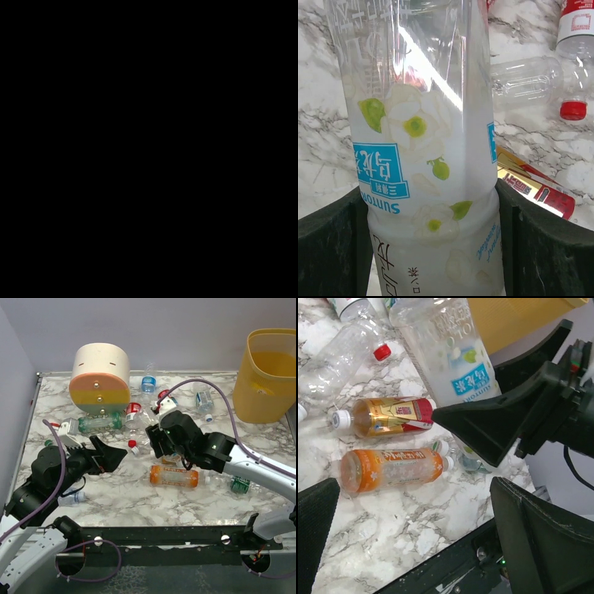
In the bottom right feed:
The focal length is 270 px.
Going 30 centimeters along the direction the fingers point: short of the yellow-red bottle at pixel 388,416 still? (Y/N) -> N
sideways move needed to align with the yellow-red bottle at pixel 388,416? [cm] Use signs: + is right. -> -5.3
